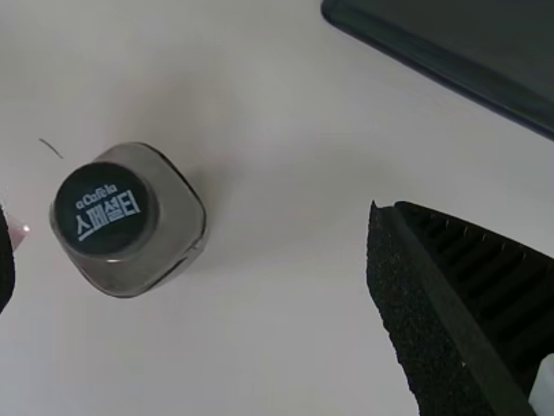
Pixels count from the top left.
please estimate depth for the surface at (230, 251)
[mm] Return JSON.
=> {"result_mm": 371}
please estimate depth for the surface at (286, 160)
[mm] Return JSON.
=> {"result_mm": 379}
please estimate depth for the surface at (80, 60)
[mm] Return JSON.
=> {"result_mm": 376}
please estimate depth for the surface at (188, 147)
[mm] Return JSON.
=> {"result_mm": 375}
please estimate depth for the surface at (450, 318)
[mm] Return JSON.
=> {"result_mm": 83}
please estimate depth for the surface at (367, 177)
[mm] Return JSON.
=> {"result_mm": 382}
